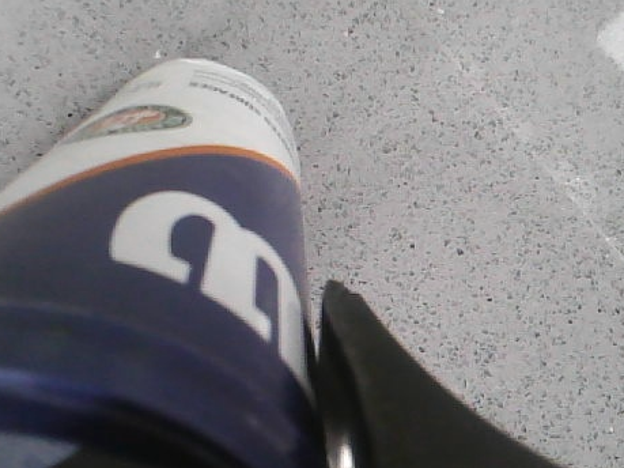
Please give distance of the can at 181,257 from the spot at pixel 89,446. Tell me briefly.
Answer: Somewhere around 3.0 cm.
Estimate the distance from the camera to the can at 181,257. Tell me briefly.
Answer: The camera is 9.4 cm from the can at 181,257.
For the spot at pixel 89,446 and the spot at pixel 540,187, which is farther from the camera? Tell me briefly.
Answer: the spot at pixel 540,187
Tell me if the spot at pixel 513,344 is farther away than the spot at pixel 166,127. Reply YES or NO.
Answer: YES
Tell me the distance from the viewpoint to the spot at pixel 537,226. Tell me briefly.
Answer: Its depth is about 31.8 cm.
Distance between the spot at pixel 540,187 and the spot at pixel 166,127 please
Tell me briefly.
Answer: Close to 23.2 cm.
